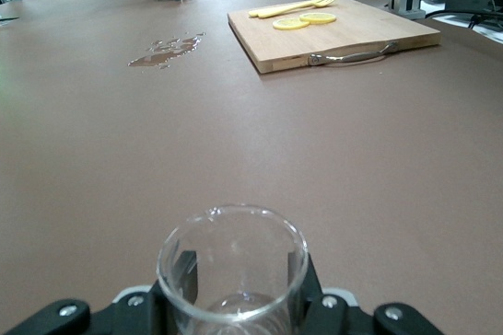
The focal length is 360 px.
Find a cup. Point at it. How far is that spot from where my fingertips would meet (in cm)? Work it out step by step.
Where the fingertips would meet: at (244, 271), depth ≈ 16.4 cm
Cup: at (232, 282), depth ≈ 16.5 cm
Forward = object depth - fingertip depth = 16.5 - 16.4 = 0.1 cm
Right of the fingertips ≈ -0.6 cm
Down from the fingertips ≈ 0.6 cm
Straight-line distance = √(forward² + right² + down²) = √(0.1² + (-0.6)² + 0.6²) = 0.9 cm
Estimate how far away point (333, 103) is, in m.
0.340
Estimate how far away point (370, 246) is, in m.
0.188
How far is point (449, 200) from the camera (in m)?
0.211
